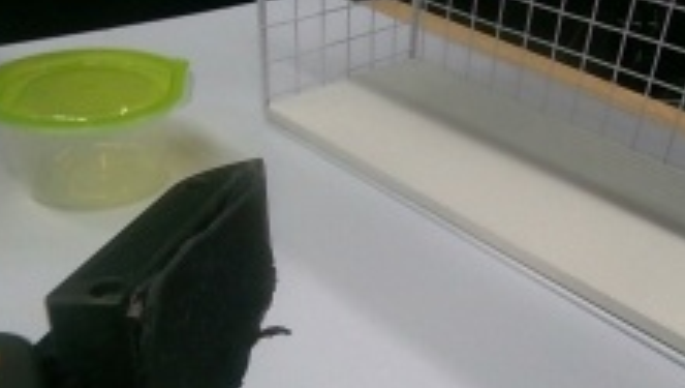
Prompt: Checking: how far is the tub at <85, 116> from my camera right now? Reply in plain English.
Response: It's 0.367 m away.

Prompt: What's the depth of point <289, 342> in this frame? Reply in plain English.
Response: Its depth is about 0.318 m.

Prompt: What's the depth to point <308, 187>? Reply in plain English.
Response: 0.430 m.

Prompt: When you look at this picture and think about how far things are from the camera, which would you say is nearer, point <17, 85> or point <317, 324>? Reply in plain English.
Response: Pretty sure it's point <317, 324>.

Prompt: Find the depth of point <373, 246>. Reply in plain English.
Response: The camera is 0.379 m from point <373, 246>.

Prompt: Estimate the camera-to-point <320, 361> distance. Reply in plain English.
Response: Depth: 0.308 m.

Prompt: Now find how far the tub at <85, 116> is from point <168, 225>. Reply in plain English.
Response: I get 0.309 m.

